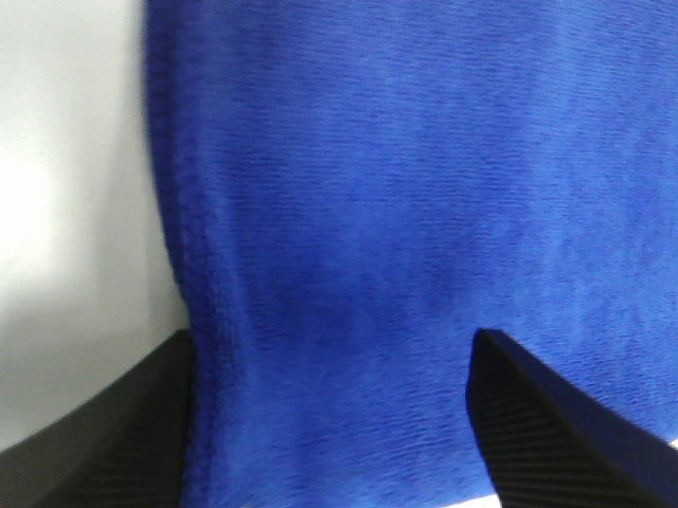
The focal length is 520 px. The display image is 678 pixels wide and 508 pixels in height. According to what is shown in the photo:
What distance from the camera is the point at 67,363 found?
0.111 meters

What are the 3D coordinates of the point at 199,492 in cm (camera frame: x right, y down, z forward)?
(-3.0, 5.8, 11.7)

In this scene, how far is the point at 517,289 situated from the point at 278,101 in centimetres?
8.8

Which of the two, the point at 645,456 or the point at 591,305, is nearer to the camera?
the point at 645,456

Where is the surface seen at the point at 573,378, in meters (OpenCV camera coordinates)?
(0.074, 0.046, 0.166)

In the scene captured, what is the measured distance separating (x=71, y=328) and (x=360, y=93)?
82 millimetres

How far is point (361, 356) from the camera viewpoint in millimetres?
133

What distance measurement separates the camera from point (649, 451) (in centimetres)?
7.2

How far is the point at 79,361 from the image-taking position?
11.2 centimetres

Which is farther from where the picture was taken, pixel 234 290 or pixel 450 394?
pixel 450 394

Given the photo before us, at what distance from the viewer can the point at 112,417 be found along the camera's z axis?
81mm

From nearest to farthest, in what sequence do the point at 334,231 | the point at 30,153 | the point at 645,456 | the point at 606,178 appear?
1. the point at 645,456
2. the point at 30,153
3. the point at 334,231
4. the point at 606,178

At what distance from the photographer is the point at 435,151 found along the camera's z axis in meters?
0.135

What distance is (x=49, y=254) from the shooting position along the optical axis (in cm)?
10.7

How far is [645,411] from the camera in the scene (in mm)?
182

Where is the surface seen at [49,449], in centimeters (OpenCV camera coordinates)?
(-3.9, 3.0, 7.2)

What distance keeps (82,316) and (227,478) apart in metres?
0.049

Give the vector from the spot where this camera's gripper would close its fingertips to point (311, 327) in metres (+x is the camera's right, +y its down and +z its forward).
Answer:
(-0.006, -0.008, 0.007)

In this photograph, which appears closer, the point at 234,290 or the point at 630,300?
the point at 234,290

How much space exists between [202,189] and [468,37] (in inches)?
3.08

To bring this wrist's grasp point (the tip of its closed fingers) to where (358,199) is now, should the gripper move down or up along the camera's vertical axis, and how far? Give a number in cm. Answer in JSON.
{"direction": "up", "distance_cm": 3.9}

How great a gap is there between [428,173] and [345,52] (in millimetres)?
37

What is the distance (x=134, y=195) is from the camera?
0.366ft

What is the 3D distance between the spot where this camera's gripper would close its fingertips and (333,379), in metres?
0.011

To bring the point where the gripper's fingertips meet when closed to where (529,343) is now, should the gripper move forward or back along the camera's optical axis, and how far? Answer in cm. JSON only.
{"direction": "forward", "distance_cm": 3.6}

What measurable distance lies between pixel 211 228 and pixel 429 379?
0.236 feet

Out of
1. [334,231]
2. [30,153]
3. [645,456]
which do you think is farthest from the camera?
[334,231]
